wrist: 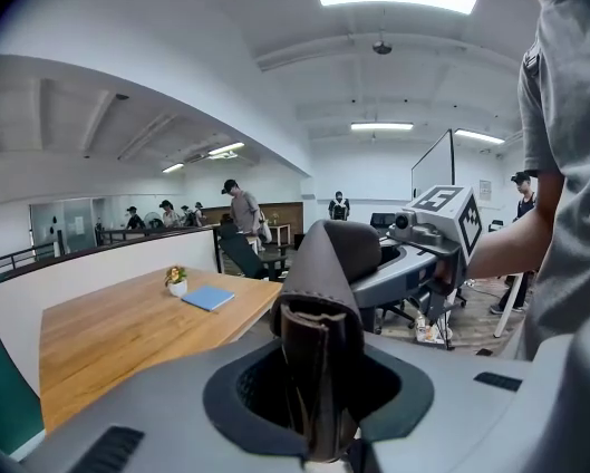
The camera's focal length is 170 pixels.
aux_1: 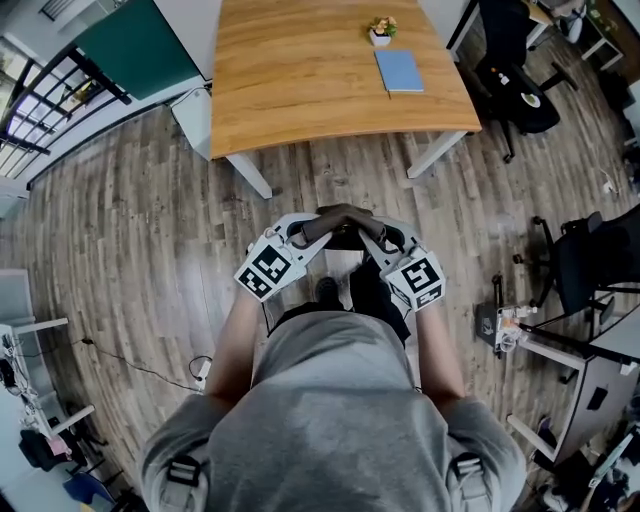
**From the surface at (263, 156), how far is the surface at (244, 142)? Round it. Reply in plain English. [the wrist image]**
About 10 feet.

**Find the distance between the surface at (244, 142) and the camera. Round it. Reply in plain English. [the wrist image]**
Approximately 8 feet.

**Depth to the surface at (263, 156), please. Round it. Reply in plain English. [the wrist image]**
Looks like 17 feet.

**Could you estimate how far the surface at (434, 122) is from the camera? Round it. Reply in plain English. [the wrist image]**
About 9 feet from the camera.

